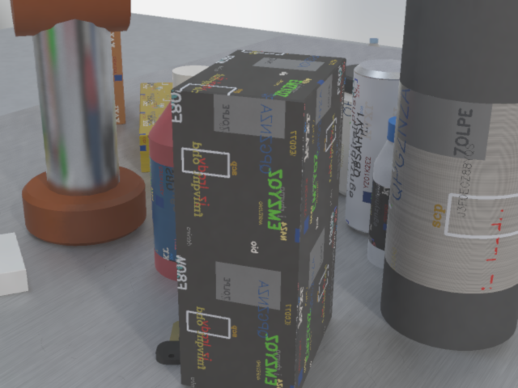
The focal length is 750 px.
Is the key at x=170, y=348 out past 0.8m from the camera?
No.
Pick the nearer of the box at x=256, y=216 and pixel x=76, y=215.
The box at x=256, y=216.
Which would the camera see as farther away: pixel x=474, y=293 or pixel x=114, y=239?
Pixel x=114, y=239.
